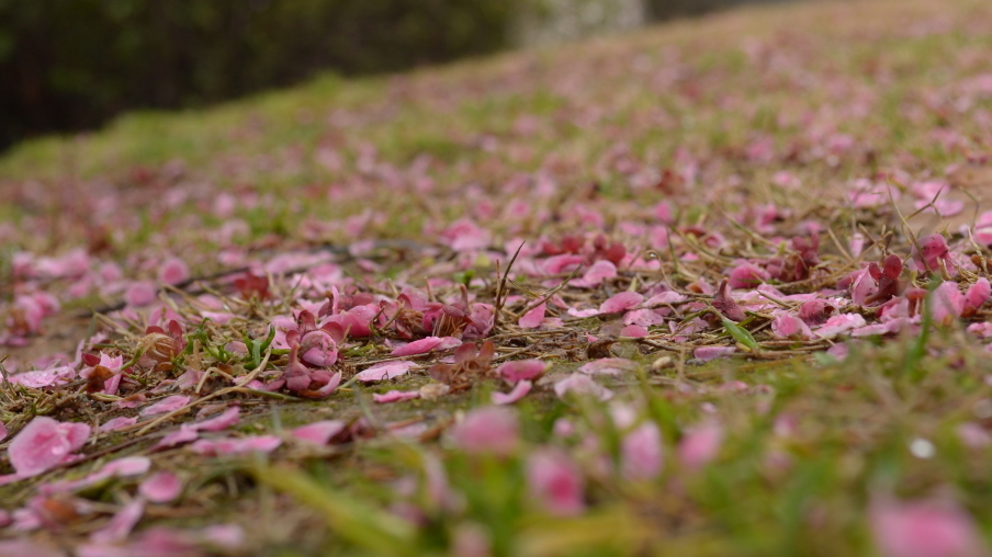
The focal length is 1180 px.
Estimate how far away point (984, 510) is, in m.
0.185
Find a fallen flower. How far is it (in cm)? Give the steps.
Location: (45, 445)
Edge pixels: (9, 459), (89, 427)
Apparent size = √((89 − 9)² + (459 − 427)²) = 86 px
Physical size ≈ 1.9 cm
Distance = focal length × physical size / apparent size = 1180 × 1.9 / 86 = 26.1 cm
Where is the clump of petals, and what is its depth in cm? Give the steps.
Location: (926, 535)
Edge pixels: (872, 523), (981, 548)
Apparent size = √((981 − 872)² + (548 − 523)²) = 112 px
Physical size ≈ 1.5 cm
Distance = focal length × physical size / apparent size = 1180 × 1.5 / 112 = 15.8 cm
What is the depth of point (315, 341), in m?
0.295
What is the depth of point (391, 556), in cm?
18.5
